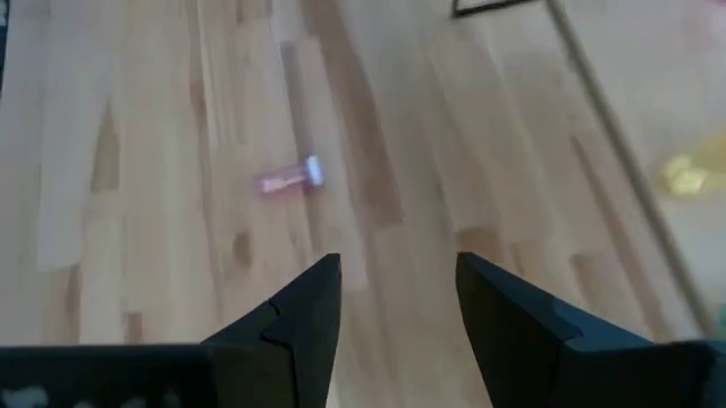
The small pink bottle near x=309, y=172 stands 2 centimeters high.
